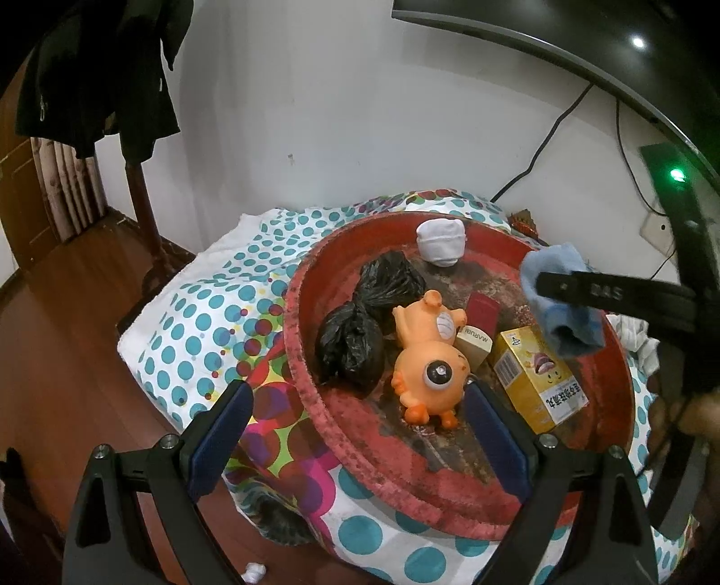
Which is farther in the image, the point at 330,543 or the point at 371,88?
the point at 371,88

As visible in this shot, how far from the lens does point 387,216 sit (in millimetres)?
286

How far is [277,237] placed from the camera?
55.8 centimetres

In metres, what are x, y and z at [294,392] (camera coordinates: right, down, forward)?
(-0.042, 0.056, 0.172)

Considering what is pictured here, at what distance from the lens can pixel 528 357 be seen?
0.178 metres

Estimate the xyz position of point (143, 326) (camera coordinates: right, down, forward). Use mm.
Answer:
(-343, 32, 344)

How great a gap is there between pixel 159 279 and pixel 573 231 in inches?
46.96

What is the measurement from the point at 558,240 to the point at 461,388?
1.411 feet

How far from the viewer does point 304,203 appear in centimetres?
63.1

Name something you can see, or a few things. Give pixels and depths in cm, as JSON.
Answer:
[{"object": "orange toy", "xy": [427, 356], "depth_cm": 15.2}]

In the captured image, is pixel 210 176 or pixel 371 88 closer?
pixel 371 88

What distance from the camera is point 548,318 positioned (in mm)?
167

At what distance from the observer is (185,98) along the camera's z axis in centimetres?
55.9

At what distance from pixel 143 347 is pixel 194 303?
11.1cm

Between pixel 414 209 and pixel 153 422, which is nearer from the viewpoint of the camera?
pixel 414 209

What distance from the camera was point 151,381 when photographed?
291 mm

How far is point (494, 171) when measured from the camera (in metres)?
0.397

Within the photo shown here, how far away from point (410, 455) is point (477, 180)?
45.3cm
